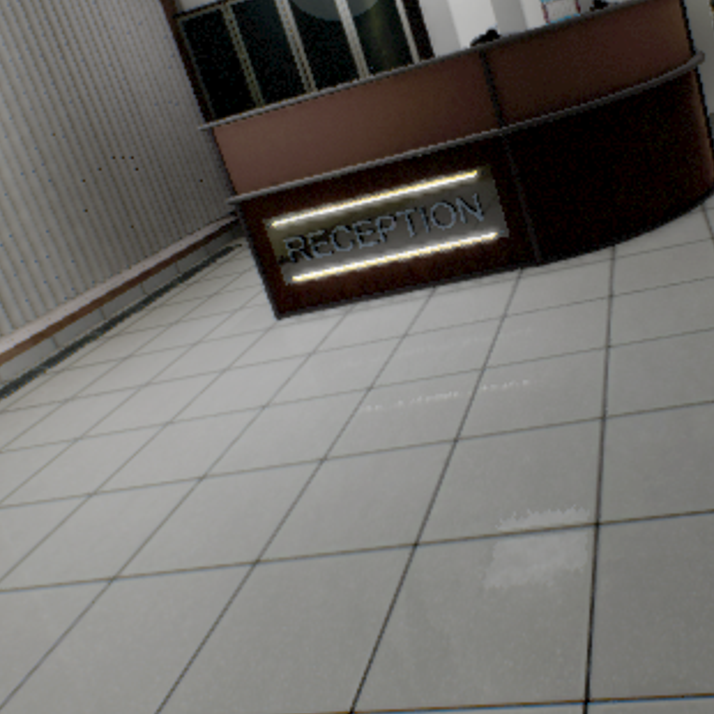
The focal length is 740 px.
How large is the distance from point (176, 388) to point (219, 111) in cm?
402

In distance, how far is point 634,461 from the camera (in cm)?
207

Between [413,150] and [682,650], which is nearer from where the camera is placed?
[682,650]

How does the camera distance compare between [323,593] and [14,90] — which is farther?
[14,90]

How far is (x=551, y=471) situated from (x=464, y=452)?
350 mm

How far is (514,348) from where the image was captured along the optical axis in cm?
302

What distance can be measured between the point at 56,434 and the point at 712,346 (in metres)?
3.11

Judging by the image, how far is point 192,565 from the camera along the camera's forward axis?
2472 mm

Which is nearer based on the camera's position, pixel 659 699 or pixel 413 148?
pixel 659 699

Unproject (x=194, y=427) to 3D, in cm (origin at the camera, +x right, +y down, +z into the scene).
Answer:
(-67, 27, 347)

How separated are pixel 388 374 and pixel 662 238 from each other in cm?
161

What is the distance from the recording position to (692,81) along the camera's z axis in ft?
12.4

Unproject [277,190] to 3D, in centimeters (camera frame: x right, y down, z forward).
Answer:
(-42, -93, 406)

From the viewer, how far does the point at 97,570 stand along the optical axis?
2.66 m

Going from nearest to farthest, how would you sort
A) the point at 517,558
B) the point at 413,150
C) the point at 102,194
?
the point at 517,558 < the point at 413,150 < the point at 102,194

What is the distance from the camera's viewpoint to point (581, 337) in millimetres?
2888

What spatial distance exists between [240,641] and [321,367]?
1663mm

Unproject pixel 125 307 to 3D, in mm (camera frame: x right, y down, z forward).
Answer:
(-1797, -458, 6317)

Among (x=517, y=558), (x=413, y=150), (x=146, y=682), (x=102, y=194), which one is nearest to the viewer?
(x=517, y=558)

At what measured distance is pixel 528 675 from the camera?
1.61 m

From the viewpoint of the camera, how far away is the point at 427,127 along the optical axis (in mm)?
3681

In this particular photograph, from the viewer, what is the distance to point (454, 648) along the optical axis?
1.75 metres

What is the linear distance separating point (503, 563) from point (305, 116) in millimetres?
2734
